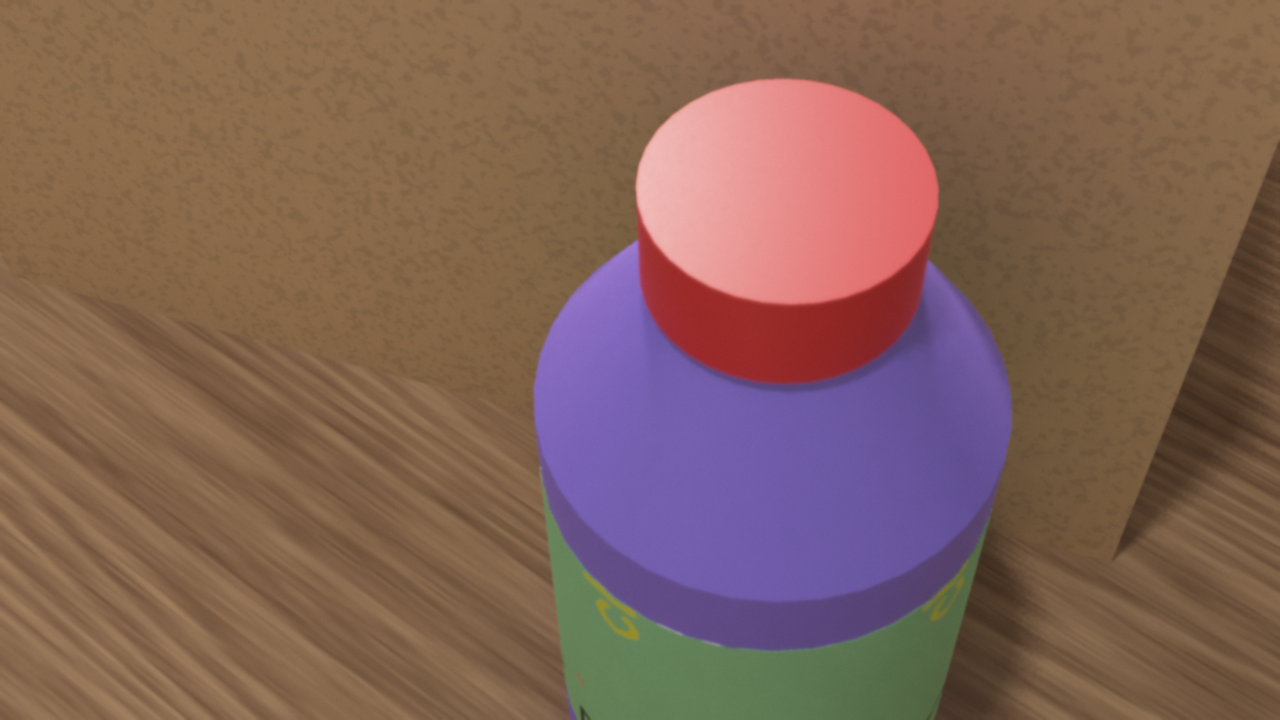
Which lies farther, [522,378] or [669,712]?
[522,378]

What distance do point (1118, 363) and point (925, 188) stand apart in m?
0.079

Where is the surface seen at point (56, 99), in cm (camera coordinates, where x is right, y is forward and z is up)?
(-9.1, 27.1, 4.0)

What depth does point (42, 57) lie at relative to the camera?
0.864 ft

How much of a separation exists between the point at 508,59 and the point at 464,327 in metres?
0.065

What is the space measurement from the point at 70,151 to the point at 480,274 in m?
0.070

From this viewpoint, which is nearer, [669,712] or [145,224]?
[669,712]

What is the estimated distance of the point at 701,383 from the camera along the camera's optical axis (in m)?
0.179

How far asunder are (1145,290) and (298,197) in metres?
0.128

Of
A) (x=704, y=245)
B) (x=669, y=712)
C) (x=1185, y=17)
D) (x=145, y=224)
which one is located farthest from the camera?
(x=145, y=224)

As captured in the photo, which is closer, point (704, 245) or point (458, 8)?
point (704, 245)

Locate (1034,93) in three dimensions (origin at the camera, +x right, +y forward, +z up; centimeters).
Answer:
(4.7, 20.7, 3.2)

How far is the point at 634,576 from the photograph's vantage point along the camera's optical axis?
0.629ft

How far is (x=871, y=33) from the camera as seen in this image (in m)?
0.208

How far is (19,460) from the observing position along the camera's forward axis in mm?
294

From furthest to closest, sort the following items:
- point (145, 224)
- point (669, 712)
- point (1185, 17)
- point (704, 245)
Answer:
point (145, 224) > point (669, 712) > point (1185, 17) > point (704, 245)

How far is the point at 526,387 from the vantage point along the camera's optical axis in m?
0.293

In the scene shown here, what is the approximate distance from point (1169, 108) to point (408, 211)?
11.5 centimetres

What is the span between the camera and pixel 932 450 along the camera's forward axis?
186 mm

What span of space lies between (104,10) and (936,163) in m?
0.121

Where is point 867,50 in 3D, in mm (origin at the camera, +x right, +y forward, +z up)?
(27, 210, 37)

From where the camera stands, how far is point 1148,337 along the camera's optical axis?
23.4 cm

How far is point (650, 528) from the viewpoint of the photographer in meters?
0.187
